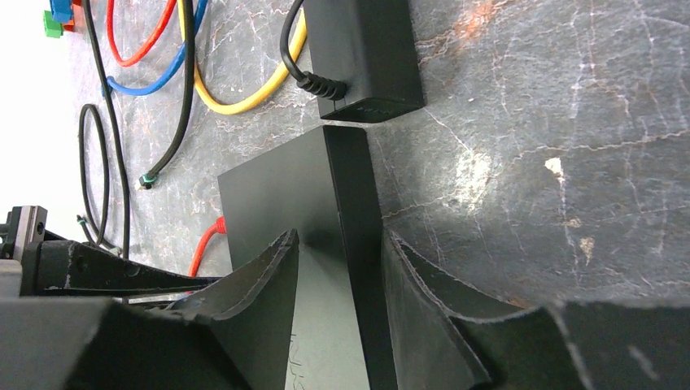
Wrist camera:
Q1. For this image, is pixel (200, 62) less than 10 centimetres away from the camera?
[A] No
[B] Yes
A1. [A] No

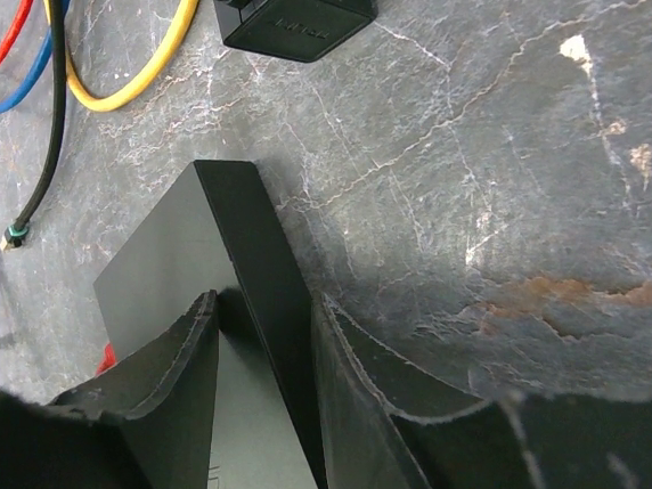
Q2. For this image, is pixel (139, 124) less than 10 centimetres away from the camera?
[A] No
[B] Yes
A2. [A] No

